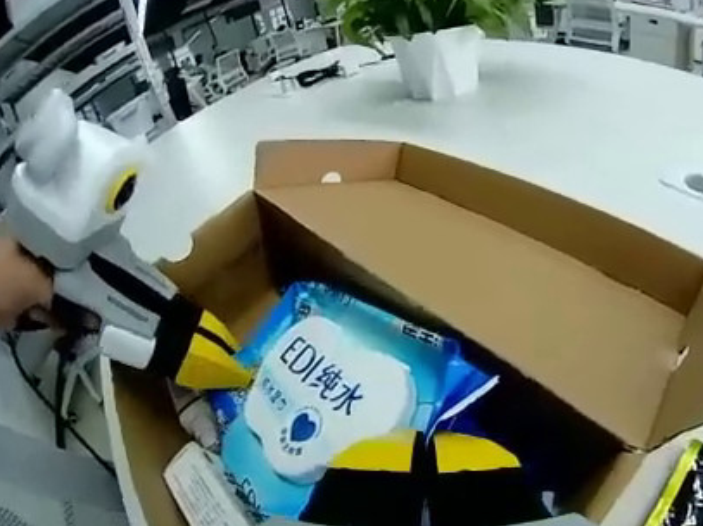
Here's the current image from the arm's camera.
**Question:** Camera-to-spot at pixel [265, 81] range in m? Answer in JSON.
**Answer:** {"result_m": 1.356}

**Question:** Please verify whether the lens is less than 0.4 m from the spot at pixel [159, 319]. Answer in JSON.
**Answer:** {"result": true}

**Question:** Would the spot at pixel [391, 357] be farther from the viewpoint than the spot at pixel [591, 59]? Answer in JSON.
**Answer:** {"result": false}

**Question:** Is the spot at pixel [541, 356] nearer to the point the photo was taken from than the spot at pixel [572, 138]? Answer in JSON.
**Answer:** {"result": true}

